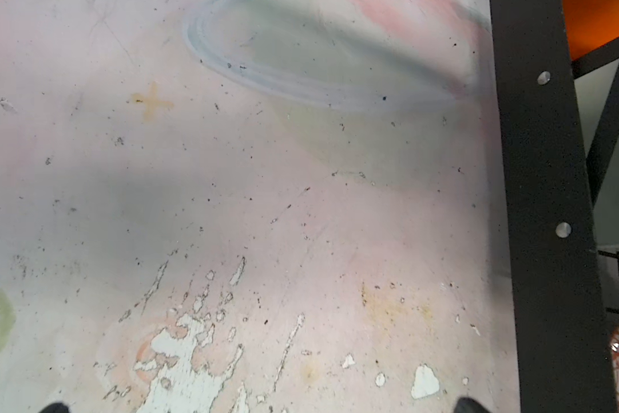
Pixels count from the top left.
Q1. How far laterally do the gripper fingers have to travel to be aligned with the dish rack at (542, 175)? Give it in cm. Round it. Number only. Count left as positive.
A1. -18

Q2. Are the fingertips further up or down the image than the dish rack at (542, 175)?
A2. down

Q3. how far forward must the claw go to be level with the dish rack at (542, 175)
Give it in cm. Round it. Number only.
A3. 16

